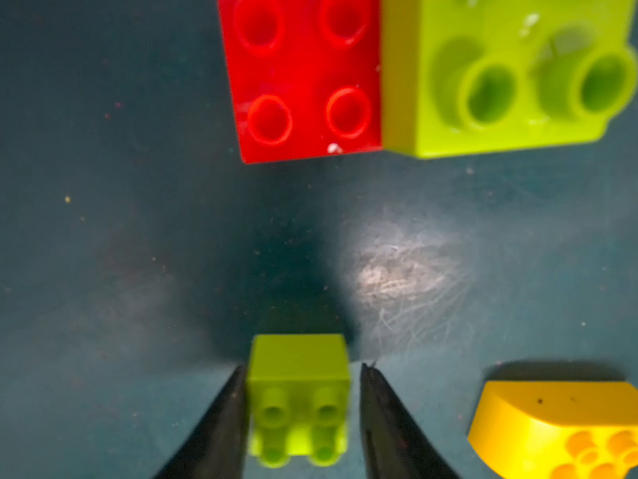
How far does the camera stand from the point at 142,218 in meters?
0.081

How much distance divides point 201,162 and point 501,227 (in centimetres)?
10.0

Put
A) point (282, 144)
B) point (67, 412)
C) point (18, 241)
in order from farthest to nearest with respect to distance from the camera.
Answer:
1. point (67, 412)
2. point (18, 241)
3. point (282, 144)

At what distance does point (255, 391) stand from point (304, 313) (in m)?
0.030

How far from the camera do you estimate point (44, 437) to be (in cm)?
10.7

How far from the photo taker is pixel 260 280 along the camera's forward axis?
0.092 metres

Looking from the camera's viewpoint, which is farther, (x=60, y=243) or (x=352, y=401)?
(x=352, y=401)

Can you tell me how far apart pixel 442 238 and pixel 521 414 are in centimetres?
7.0

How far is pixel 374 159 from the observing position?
83mm

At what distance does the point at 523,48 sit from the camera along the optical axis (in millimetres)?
41

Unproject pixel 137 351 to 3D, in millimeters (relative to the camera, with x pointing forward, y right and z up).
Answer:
(97, -67, -39)

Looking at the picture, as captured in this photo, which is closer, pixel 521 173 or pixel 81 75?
pixel 81 75

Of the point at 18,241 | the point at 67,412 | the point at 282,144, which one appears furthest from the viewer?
the point at 67,412

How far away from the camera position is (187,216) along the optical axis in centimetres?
8.3

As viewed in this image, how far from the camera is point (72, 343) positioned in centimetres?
9.3

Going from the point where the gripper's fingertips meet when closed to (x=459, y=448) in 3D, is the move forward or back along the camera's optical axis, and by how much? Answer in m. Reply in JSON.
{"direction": "forward", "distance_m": 0.035}

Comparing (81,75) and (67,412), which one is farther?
(67,412)

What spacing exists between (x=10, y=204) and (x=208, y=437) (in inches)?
3.39

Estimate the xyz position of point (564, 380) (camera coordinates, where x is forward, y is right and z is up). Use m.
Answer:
(0.123, 0.106, -0.057)

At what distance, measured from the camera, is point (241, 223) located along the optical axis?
0.085 metres

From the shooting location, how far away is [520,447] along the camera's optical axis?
0.106 meters

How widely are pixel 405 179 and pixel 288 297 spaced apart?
54mm

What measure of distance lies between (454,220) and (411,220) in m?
0.015

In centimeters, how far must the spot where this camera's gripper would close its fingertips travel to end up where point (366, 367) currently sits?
2.2

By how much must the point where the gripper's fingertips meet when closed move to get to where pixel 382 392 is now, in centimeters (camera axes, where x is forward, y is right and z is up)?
(-1.3, 2.3, 0.4)

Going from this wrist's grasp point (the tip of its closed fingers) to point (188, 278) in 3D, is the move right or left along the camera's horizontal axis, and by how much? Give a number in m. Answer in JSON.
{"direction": "left", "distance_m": 0.040}

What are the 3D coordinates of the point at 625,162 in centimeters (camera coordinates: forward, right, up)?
(9.1, 10.0, 2.4)
